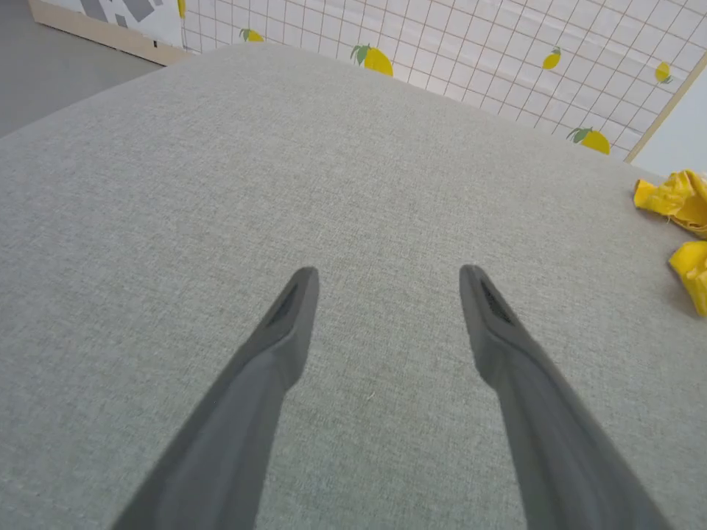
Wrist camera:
Find the distance between pixel 611,87 and the camera. Answer: 74.6 cm
What is the true 3D distance from pixel 466,390 to pixel 197,34? Answer: 115.1 cm
distance from camera to pixel 395,316? Answer: 18.6 cm
Which one is more distant from the lens: pixel 316,244 or pixel 468,379? Answer: pixel 316,244
Pixel 197,34 and pixel 688,423: which of them is farther from the lens? Answer: pixel 197,34
Depth of pixel 466,390 from the viewer? Answer: 16.9 cm
Not the pixel distance, the real one: how far is pixel 611,87 from pixel 316,244? Answer: 89.6 cm
